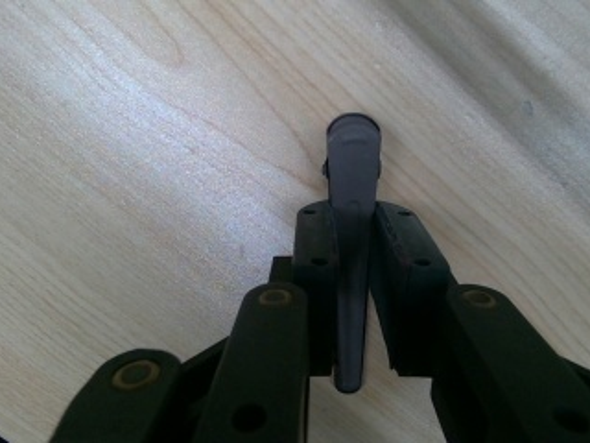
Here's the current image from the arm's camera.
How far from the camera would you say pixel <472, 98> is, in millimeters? approx. 97 millimeters
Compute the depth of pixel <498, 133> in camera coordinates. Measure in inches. approx. 3.9 inches
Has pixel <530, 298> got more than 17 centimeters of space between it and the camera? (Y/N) N
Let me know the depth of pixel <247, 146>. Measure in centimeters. approx. 10.7 centimeters
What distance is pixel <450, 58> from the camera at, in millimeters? approx. 96 millimeters
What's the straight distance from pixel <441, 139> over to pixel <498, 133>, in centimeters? approx. 1.4 centimeters
